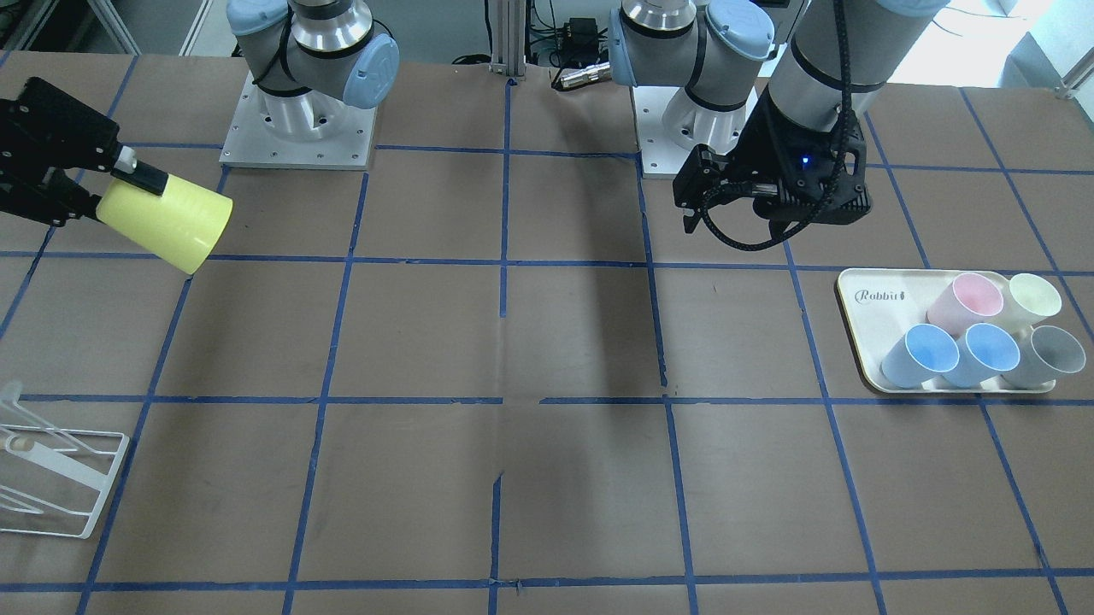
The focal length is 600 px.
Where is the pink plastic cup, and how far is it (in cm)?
(970, 300), 92.2 cm
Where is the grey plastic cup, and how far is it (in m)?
(1045, 354), 0.879 m
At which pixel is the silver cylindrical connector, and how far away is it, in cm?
(595, 73), 117.0 cm
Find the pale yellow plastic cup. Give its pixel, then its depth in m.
(1027, 299), 0.922 m
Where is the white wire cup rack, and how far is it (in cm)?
(54, 484), 75.8 cm
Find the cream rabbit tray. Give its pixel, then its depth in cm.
(879, 306), 95.4 cm
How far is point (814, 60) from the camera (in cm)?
41.3
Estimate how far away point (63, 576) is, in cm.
71.6
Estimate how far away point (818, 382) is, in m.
0.89
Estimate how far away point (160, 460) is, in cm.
79.1
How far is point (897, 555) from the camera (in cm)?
77.1
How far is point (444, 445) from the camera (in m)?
0.82
